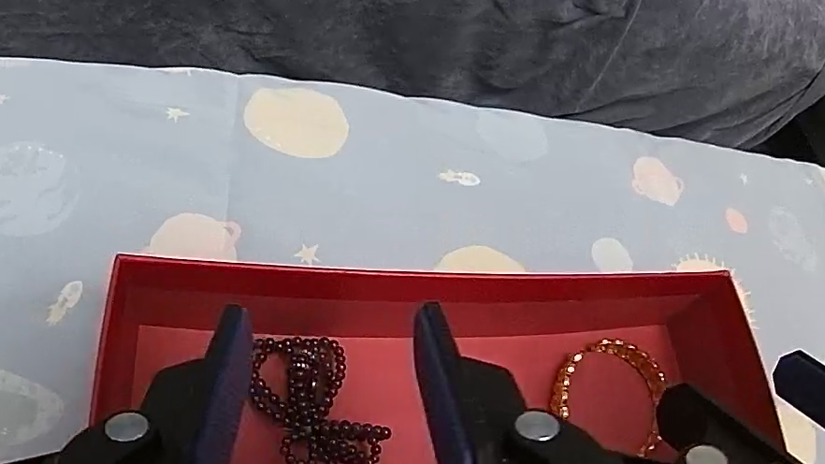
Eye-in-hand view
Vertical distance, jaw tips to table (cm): 8
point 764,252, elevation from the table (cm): 0
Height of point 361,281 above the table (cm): 4
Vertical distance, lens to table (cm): 20
